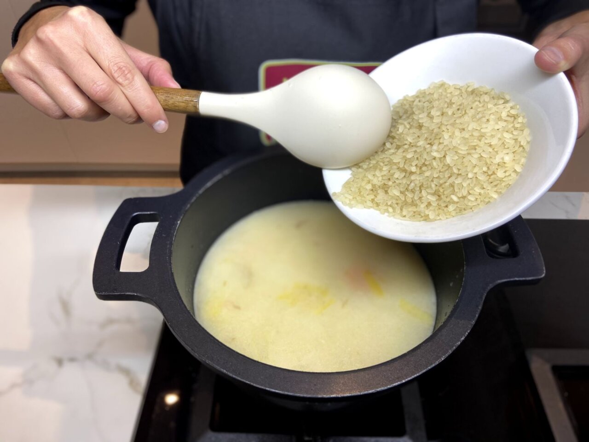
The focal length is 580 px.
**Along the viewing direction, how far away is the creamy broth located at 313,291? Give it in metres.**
0.490 metres

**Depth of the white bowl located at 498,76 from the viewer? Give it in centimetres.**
42.0 centimetres

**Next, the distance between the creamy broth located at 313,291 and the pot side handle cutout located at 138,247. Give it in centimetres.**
15.8 centimetres

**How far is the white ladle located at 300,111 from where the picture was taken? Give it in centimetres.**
41.0 centimetres

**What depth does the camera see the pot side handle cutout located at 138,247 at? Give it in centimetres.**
51.1 centimetres

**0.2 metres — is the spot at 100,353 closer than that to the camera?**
no

